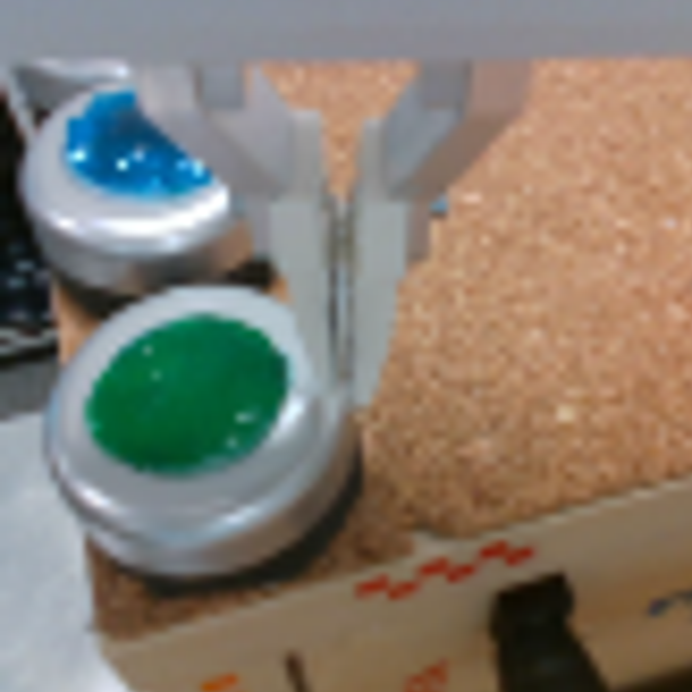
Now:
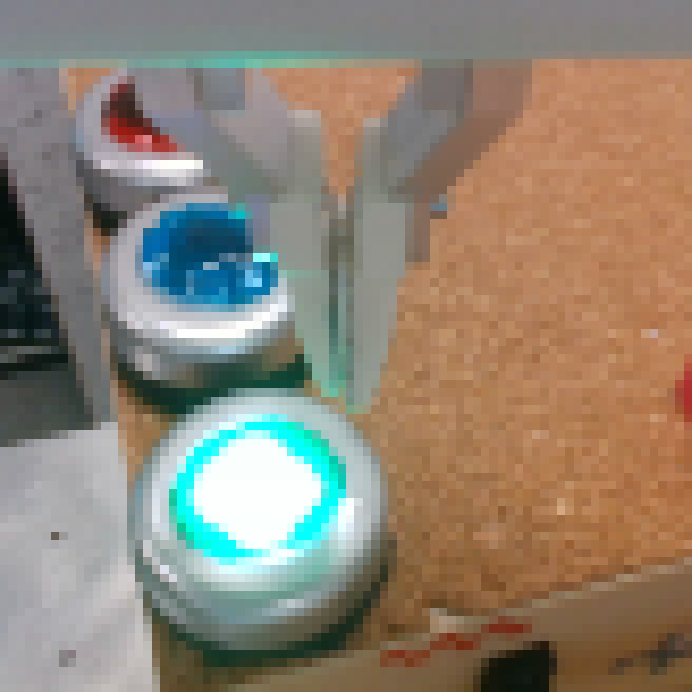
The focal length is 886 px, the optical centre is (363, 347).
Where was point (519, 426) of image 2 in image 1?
[514, 327]
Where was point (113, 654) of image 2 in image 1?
hidden
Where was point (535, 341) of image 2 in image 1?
[534, 235]
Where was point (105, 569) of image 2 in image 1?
hidden
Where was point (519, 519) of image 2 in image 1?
[515, 427]
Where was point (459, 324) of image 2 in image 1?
[446, 222]
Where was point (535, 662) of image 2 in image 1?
[550, 597]
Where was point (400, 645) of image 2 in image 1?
[379, 574]
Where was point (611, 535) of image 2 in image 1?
[624, 442]
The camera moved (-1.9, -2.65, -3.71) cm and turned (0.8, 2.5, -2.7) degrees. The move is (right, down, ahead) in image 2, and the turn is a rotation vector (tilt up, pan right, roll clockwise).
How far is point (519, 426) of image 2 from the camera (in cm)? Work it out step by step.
In image 1: (514, 327)
Lens distortion: small
With the camera's turn undone = (514, 327) rotated by (-0.8, -2.5, 2.7) degrees = (475, 346)
Disparity in y = 346 - 426 = -80 px
Pixels from centre = 346 - 347 = -1 px
Depth = (focal length · move down - pixels from centre · move ahead) / disparity = (886 · (-2.65) - (-1) · (-3.71)) / (-80) = (-2347.9 - 3.71) / (-80) = -2351.61 / (-80) = 29.4 cm
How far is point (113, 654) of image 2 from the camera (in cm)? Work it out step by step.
In image 1: hidden, so can't triangulate
Depth ≈ 68.3 cm
